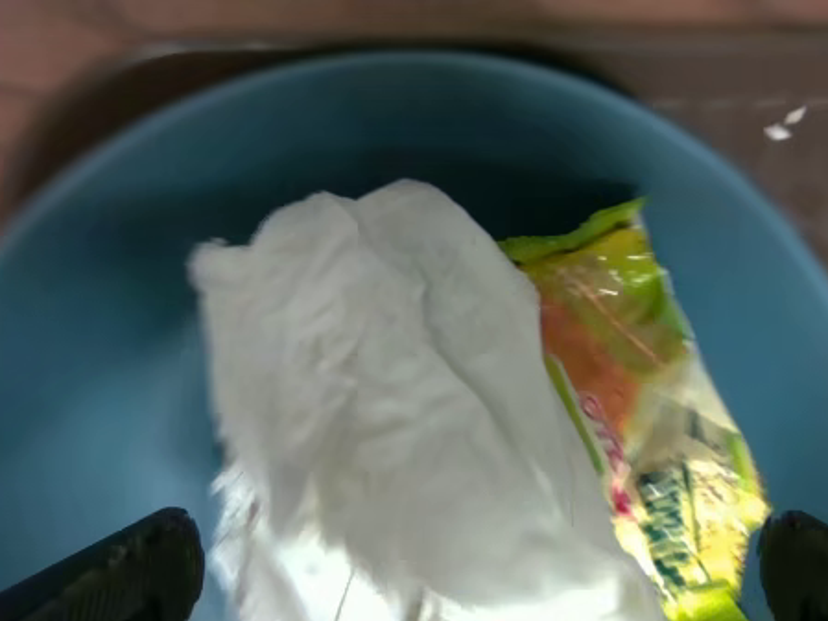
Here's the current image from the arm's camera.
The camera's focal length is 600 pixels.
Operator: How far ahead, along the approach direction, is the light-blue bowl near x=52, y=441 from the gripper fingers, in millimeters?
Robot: 30 millimeters
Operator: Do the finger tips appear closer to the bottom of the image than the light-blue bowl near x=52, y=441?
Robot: yes
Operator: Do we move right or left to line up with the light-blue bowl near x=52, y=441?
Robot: left
